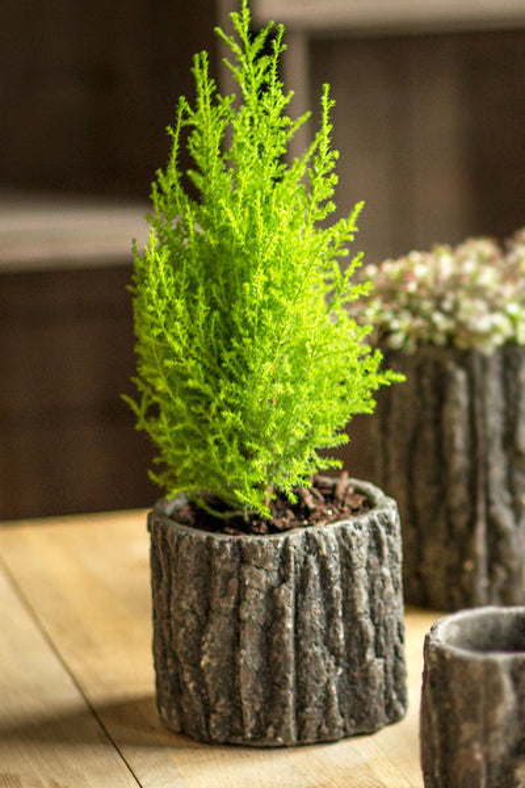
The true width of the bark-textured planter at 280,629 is 12 centimetres.
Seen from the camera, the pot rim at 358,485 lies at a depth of 97 centimetres.
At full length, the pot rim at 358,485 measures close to 13 centimetres.
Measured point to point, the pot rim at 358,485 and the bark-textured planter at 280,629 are 11 centimetres apart.
